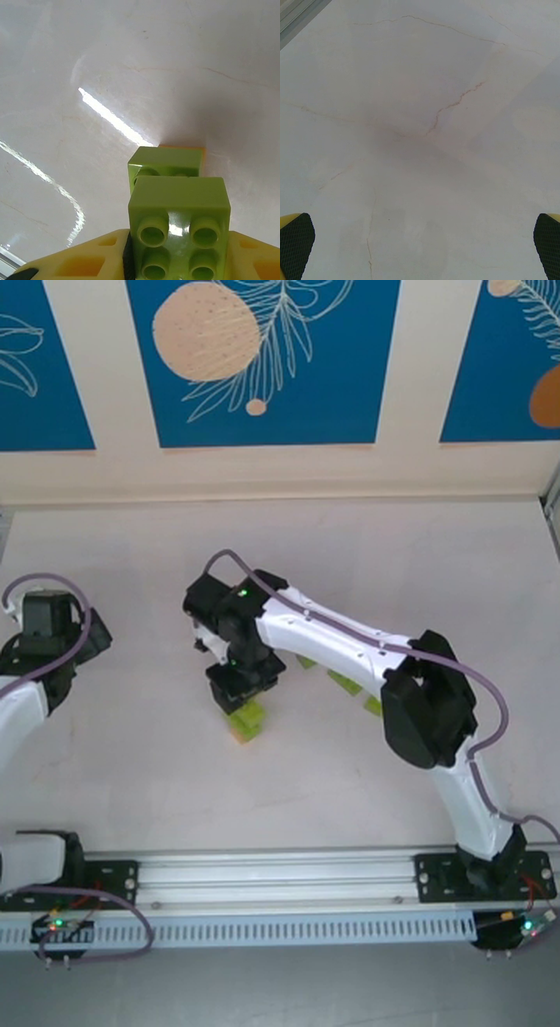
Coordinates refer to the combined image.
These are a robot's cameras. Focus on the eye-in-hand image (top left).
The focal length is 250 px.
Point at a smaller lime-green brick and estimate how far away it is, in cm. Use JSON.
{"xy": [165, 164], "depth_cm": 11.5}
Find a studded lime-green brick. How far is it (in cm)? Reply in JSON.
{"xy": [179, 219], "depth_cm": 7.8}
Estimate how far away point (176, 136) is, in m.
0.162
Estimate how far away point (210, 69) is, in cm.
14.1
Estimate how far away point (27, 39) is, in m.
0.152
